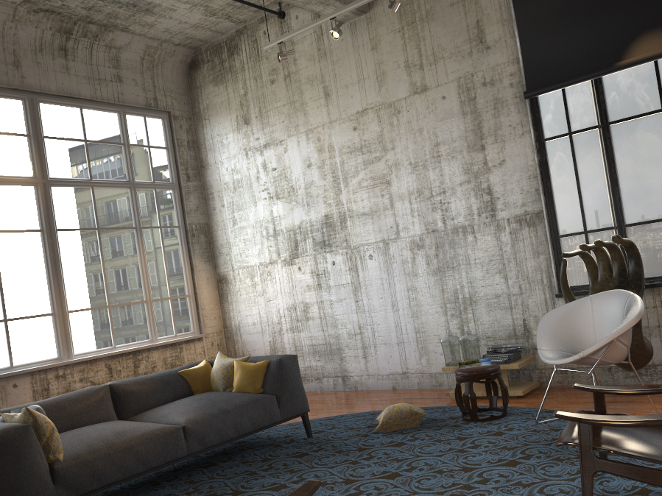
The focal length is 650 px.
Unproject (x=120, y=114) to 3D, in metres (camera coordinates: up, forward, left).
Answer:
(1.87, 9.23, 2.95)

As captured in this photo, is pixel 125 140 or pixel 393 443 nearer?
pixel 393 443

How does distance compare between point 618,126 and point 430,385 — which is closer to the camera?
point 618,126

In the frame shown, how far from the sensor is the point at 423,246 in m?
7.80

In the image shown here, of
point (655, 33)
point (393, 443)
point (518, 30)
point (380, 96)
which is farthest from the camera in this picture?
point (380, 96)

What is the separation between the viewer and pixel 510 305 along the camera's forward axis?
7.16 m

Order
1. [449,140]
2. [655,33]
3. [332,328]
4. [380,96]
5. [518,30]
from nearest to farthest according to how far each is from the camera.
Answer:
[655,33] → [518,30] → [449,140] → [380,96] → [332,328]

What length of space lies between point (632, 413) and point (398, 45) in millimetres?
4875

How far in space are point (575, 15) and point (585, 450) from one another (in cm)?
484

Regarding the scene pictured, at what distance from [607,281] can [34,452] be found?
5.00 meters

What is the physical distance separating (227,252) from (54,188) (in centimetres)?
263

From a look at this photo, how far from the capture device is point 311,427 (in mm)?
6656

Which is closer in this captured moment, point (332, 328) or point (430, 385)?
point (430, 385)

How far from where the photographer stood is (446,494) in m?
4.08

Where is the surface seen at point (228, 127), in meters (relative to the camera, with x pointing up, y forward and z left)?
(1.78, 9.72, 1.51)

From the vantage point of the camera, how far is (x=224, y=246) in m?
9.89

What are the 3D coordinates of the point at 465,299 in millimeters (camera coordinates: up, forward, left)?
(-590, 7490, -1552)

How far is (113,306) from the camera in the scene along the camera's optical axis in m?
8.66

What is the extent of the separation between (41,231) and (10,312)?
1.07m

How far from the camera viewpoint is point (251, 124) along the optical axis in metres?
9.43

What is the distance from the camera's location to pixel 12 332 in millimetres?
7587

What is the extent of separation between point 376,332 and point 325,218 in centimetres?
167

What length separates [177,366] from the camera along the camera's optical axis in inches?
364
